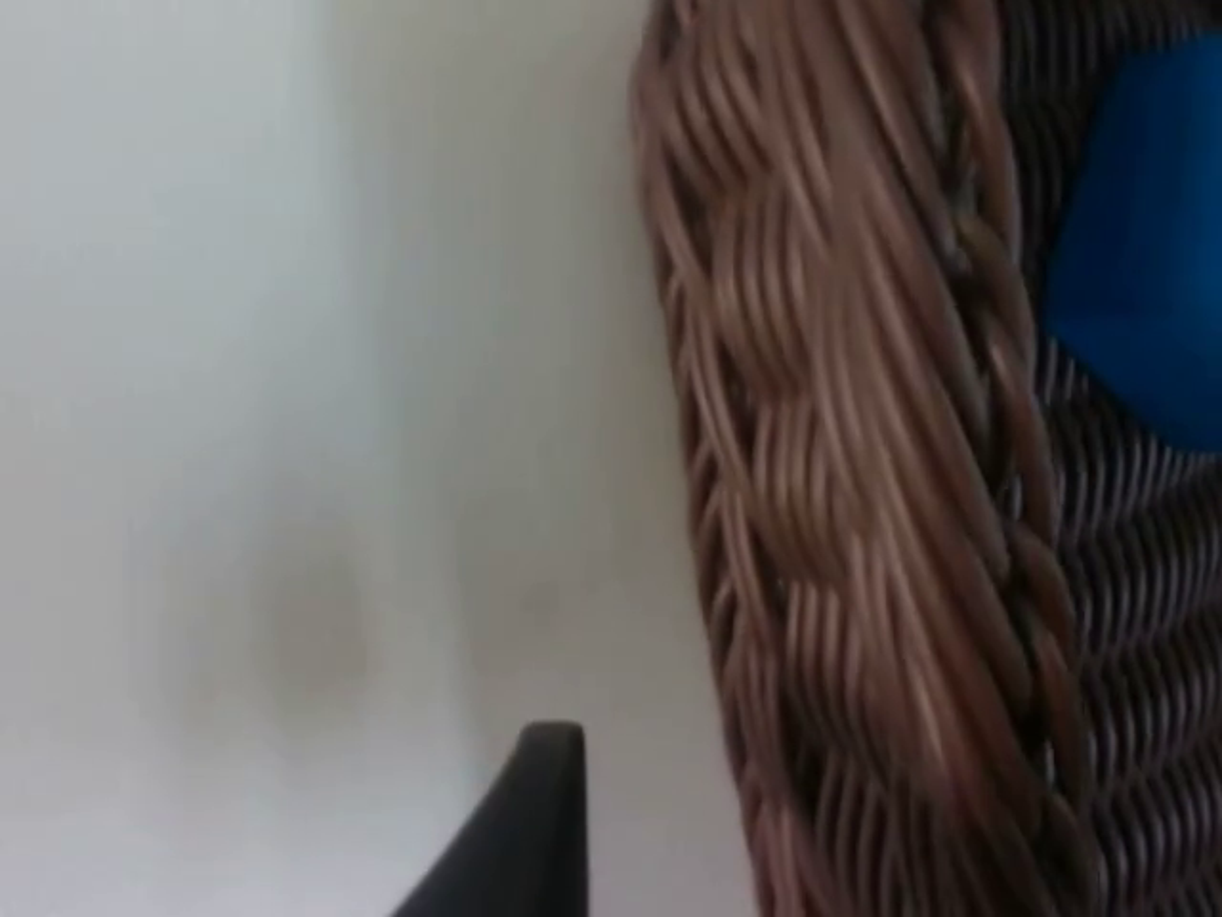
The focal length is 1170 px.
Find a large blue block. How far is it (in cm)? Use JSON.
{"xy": [1135, 268], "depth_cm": 17.7}
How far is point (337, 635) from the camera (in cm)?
15.0
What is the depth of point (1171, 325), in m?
0.174
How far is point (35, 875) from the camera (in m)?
0.132
